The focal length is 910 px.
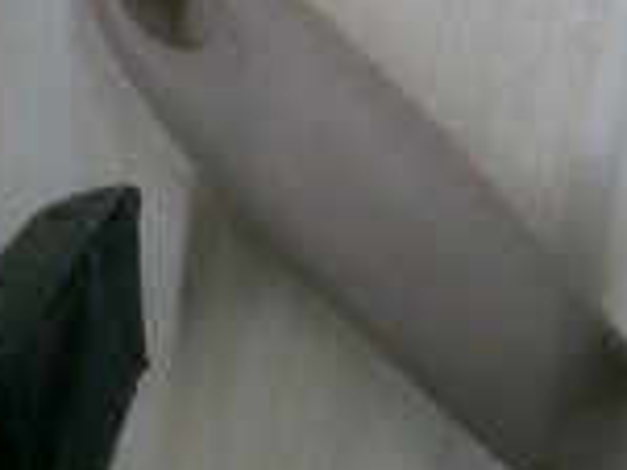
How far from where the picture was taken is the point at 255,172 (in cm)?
10.1

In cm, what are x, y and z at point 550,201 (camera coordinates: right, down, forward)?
(3.1, -0.4, 11.8)

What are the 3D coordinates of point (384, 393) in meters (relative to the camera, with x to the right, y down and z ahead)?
(0.010, 0.021, 0.124)

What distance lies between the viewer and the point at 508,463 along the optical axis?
11.0 cm

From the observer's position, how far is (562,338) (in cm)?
10.5

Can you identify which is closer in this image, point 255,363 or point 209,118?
point 209,118

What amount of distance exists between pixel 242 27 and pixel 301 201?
21mm

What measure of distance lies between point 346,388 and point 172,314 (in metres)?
0.03

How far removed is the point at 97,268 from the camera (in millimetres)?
83

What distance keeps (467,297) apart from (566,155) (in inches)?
1.10

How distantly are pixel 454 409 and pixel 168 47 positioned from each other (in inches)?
2.11

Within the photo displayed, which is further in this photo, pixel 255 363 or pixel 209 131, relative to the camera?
pixel 255 363

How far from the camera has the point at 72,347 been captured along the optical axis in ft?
0.25

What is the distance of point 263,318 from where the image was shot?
0.12 meters

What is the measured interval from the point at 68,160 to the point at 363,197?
4.2 centimetres

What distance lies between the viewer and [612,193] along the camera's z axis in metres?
0.12

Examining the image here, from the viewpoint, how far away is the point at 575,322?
10.4cm

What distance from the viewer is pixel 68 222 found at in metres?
0.09

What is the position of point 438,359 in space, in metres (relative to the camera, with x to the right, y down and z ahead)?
(0.014, 0.014, 0.104)

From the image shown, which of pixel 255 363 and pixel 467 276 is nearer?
pixel 467 276
